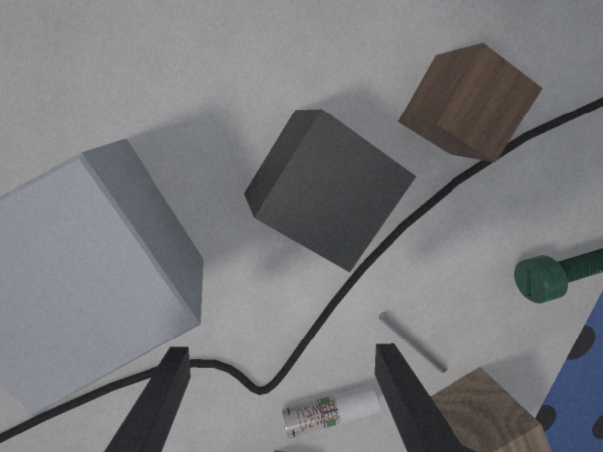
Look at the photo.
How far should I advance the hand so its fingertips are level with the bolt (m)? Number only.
0.060
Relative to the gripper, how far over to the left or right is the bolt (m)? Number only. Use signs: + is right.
0.132
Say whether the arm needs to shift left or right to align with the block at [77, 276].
left
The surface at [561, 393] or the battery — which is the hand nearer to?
battery
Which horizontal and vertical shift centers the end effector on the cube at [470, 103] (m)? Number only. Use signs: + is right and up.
0.069, 0.085
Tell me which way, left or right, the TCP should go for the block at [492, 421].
right
